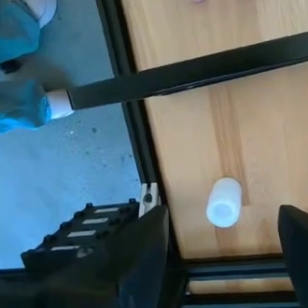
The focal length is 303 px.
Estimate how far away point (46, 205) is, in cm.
144.6
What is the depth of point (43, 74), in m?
1.230
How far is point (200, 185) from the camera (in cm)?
35.5
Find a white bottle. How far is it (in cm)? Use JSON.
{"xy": [224, 203], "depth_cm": 29.2}
